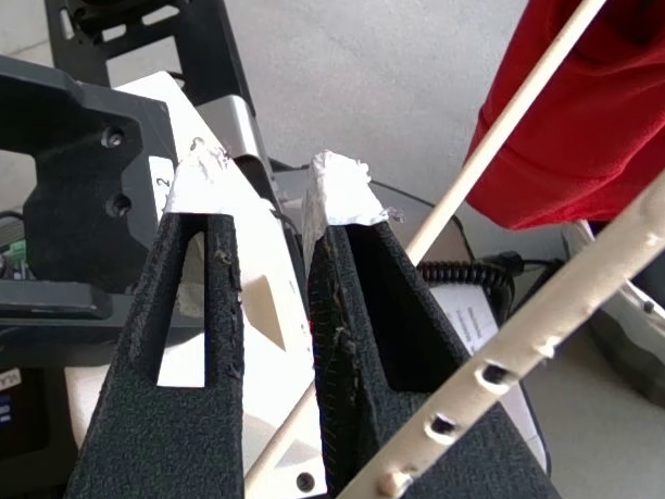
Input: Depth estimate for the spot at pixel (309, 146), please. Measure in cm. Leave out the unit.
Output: 102.7
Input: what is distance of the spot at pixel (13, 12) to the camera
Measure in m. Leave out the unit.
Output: 1.211
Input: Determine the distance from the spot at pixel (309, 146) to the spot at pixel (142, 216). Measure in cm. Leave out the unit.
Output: 81.0
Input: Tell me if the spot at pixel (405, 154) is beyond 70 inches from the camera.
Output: nope
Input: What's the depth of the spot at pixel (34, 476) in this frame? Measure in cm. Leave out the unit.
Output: 42.6
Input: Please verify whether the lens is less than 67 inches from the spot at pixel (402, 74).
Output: yep
